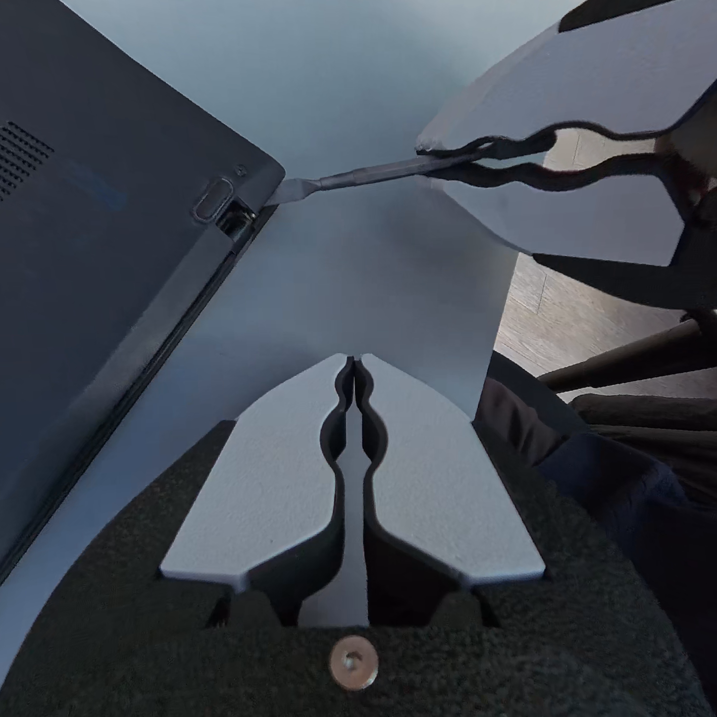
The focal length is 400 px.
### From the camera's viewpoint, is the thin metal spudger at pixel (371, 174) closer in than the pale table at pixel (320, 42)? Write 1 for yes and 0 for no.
1

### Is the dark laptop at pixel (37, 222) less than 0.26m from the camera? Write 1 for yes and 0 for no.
1

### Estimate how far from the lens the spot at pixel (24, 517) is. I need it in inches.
4.0in

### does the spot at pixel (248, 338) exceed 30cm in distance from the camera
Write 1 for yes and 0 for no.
0

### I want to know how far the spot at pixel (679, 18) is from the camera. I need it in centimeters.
10.1cm

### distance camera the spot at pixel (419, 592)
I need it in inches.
2.6in

